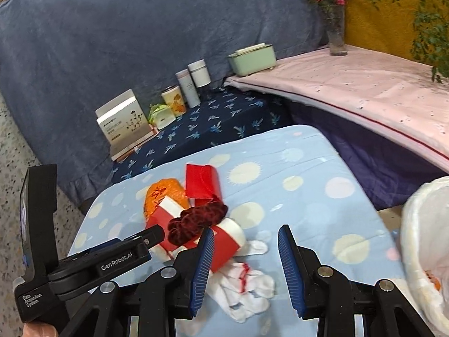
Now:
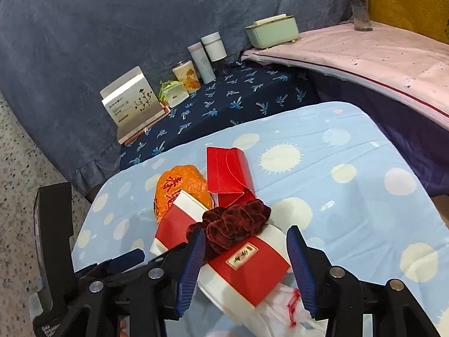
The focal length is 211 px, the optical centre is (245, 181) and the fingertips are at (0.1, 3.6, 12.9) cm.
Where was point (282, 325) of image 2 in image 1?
[236, 293]
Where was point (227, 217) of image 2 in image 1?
[196, 211]
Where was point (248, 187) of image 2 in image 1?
[216, 194]
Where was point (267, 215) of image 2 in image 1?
[225, 211]
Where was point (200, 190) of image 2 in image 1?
[180, 197]
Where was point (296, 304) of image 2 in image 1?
[246, 277]
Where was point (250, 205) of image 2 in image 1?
[212, 203]
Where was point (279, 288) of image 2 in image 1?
[232, 263]
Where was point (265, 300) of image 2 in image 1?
[222, 273]
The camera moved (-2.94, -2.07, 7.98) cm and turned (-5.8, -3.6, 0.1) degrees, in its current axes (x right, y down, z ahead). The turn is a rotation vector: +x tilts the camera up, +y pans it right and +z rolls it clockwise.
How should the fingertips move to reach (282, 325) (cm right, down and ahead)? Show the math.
In image 1: (236, 293)
Lens distortion: too large to triangulate
Estimated depth ≈ 15.4 cm
Right of the camera ≈ 3.3 cm
Down from the camera ≈ 12.9 cm
Offset = (right, down, depth) − fingertips = (3.3, 12.9, 15.4) − (0.1, 3.6, 12.9) = (3.2, 9.3, 2.5) cm
Would the fingertips close on that exact spot? no
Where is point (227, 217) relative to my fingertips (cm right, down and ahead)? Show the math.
In image 1: (196, 211)
Lens distortion: small
Without the rotation = (196, 211) rotated by (5.8, 3.6, -0.1) degrees = (210, 189)
Disparity in y = 189 − 217 = -28 px
Pixels from centre = 189 − 181 = 8 px
Depth = (focal length × move down − pixels from centre × move ahead) ÷ disparity = (211 × (-2.07) − 8 × 7.98) ÷ (-28) = (-436.77 − 63.84) ÷ (-28) = -500.61 ÷ (-28) = 17.9 cm
Right of the camera = (x − centre x) × depth ÷ focal length = (227 − 245) × 17.9 ÷ 211 = -1.5 cm
Down from the camera = (y − centre y) × depth ÷ focal length = (217 − 181) × 17.9 ÷ 211 = 3.1 cm
Offset = (right, down, depth) − fingertips = (-1.5, 3.1, 17.9) − (0.1, 3.6, 12.9) = (-1.6, -0.5, 5.0) cm
Would the fingertips close on that exact spot? no
